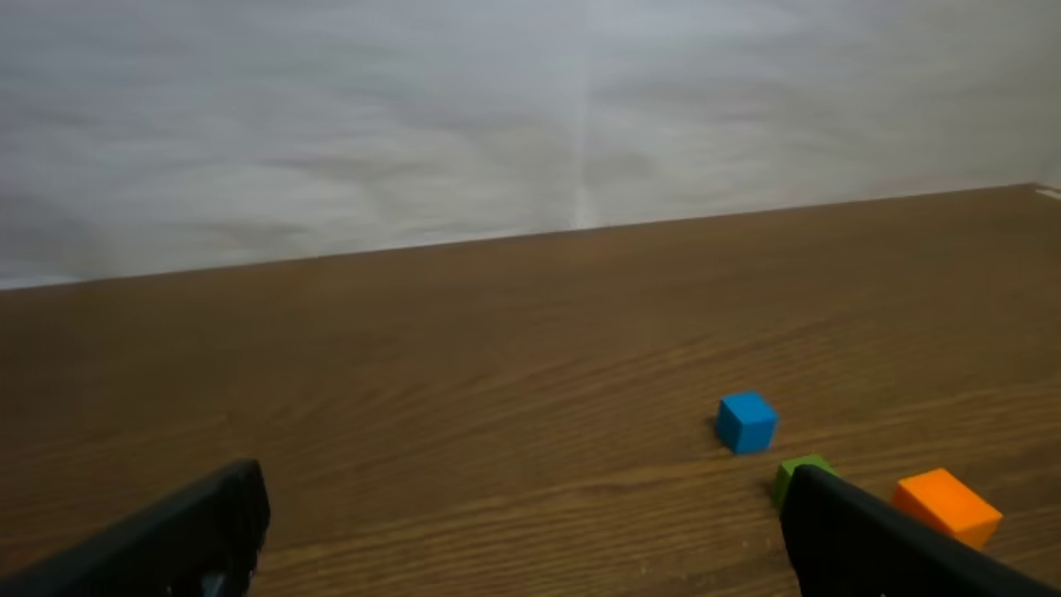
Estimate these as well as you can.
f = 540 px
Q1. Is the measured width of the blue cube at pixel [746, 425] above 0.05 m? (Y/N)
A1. N

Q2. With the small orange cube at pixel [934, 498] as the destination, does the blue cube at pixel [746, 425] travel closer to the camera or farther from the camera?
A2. closer

